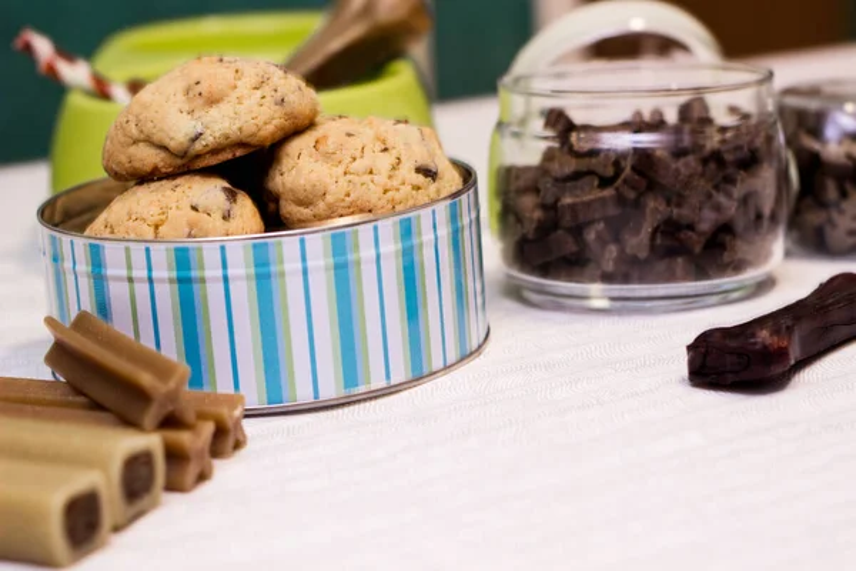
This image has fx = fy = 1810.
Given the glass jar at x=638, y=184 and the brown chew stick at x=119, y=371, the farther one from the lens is the glass jar.
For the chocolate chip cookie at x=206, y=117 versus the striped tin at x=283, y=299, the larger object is the striped tin.
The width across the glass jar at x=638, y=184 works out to ten centimetres.
